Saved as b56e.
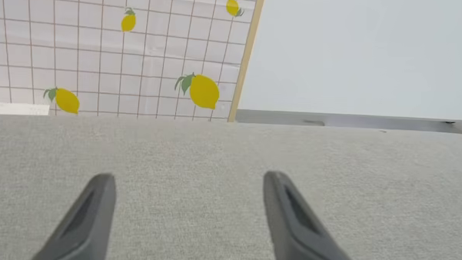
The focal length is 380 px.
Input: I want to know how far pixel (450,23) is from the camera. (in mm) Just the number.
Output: 1346
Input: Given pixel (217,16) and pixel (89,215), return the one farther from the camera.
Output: pixel (217,16)
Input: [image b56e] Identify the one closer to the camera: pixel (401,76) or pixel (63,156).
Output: pixel (63,156)
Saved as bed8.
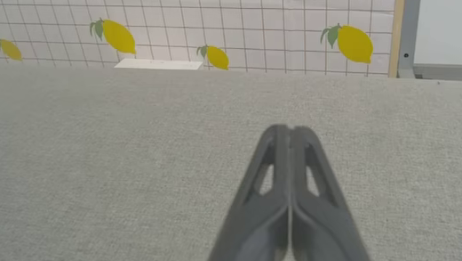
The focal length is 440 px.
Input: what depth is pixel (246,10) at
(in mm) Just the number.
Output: 995
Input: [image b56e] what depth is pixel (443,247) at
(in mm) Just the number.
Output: 309
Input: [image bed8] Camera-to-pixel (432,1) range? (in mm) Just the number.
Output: 1029
